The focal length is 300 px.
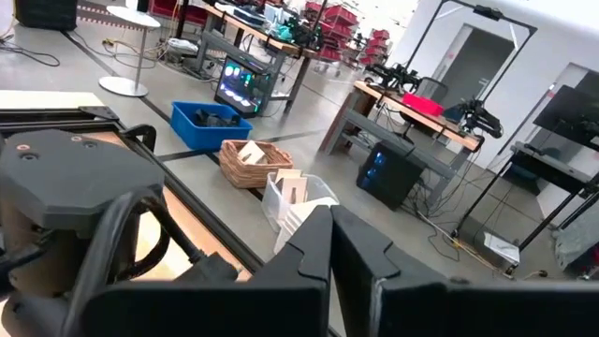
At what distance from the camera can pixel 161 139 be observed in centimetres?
234.0

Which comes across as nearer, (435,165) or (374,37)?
(435,165)

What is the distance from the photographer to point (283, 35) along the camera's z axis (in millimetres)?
3353

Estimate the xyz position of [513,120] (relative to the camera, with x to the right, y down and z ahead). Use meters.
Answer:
(3.091, -0.664, 4.358)

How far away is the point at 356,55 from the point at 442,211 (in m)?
3.26

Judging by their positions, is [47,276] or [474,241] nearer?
[47,276]

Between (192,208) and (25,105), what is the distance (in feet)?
1.37

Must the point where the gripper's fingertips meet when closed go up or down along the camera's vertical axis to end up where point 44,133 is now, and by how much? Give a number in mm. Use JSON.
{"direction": "up", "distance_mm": 36}

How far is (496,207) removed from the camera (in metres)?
3.79

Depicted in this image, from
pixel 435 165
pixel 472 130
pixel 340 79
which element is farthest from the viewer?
pixel 340 79

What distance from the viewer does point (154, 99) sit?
285.9cm

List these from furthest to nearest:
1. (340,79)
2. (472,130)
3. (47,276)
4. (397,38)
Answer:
(340,79) > (397,38) > (472,130) > (47,276)

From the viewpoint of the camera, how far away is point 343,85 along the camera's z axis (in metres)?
5.45

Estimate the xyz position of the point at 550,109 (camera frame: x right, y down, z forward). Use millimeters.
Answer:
(2199, -491, 2638)

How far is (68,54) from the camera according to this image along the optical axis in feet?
9.68

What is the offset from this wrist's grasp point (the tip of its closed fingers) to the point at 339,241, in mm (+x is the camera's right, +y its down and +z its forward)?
(1, 2, -25)

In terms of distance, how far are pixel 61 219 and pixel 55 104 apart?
2.310 feet

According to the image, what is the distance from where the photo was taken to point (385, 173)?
9.473 ft

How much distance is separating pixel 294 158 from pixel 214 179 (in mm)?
1005

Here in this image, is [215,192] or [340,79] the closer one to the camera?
[215,192]

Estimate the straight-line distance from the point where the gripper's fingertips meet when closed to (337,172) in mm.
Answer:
3013

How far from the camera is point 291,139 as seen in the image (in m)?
3.37

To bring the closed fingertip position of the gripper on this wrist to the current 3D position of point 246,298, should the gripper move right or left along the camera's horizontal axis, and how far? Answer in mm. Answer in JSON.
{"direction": "left", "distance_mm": 16}

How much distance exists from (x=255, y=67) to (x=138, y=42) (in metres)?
1.94

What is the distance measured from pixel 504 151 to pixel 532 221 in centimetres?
109.1

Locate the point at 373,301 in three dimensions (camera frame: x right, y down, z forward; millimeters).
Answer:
(15, 27, 60)

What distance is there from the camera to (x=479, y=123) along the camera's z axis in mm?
3068
